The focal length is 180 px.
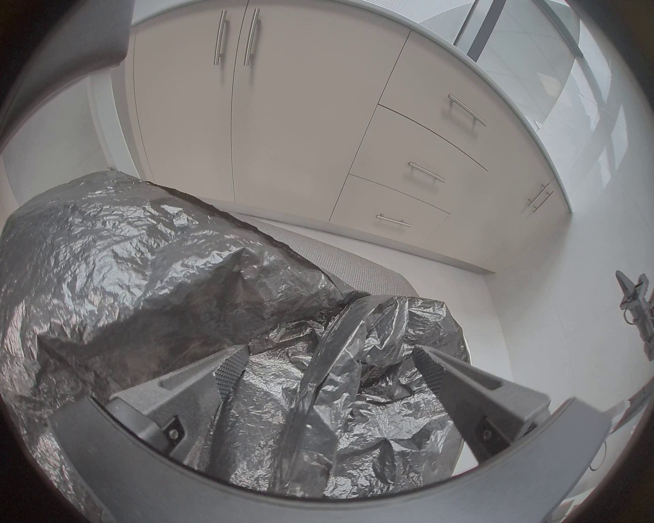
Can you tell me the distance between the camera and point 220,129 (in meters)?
0.387

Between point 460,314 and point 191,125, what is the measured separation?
137.9 cm

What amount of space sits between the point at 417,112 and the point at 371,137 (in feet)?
0.480

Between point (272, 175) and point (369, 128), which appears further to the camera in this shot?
point (272, 175)

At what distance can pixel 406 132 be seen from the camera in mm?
398

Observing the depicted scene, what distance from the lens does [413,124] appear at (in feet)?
1.229

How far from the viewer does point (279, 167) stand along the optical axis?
506 mm

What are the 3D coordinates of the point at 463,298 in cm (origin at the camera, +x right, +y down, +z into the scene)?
(79.4, 21.1, 86.2)

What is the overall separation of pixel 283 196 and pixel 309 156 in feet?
0.575

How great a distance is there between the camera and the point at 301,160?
48.8 cm

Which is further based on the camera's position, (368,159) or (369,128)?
(368,159)

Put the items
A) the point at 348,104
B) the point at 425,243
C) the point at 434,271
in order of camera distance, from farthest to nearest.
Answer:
the point at 434,271 → the point at 425,243 → the point at 348,104

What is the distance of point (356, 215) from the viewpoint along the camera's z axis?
662mm

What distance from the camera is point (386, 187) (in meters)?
0.554

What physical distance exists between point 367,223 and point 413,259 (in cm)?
39.7

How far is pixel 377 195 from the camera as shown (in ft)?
1.912

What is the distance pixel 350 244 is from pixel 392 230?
0.687 feet

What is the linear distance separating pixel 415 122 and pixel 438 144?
0.102 meters

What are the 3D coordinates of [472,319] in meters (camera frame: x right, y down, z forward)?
(0.822, 0.326, 0.790)

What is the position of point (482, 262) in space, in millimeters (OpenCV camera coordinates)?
(953, 2, 862)

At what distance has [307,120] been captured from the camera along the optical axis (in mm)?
388

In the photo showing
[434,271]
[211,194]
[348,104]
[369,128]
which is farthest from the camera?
[434,271]

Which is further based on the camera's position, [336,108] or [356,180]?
[356,180]
